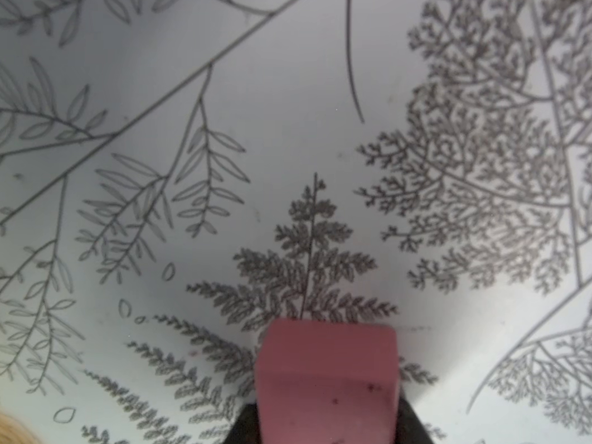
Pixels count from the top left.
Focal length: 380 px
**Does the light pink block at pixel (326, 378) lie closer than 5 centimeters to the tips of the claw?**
Yes

